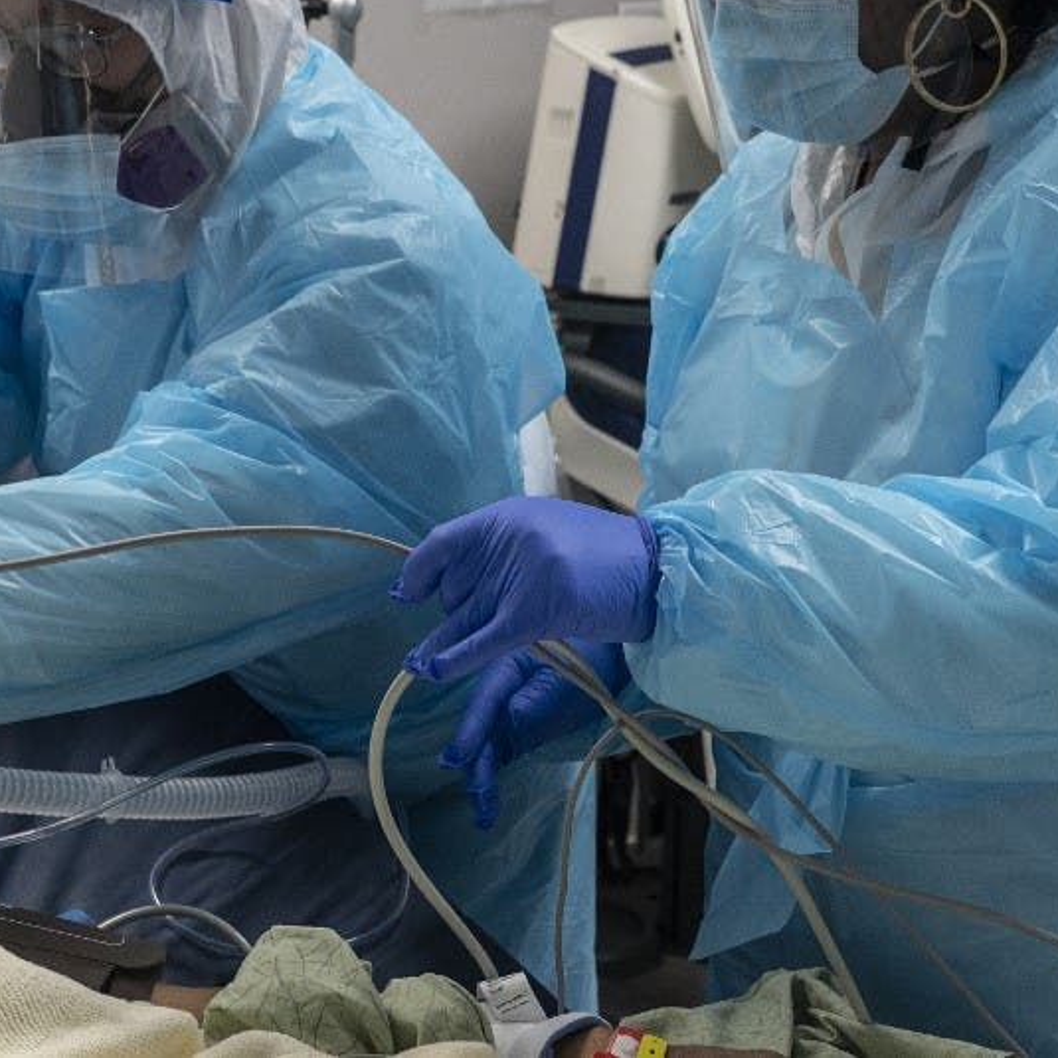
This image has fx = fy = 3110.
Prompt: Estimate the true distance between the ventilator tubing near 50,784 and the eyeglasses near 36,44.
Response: 0.50 m

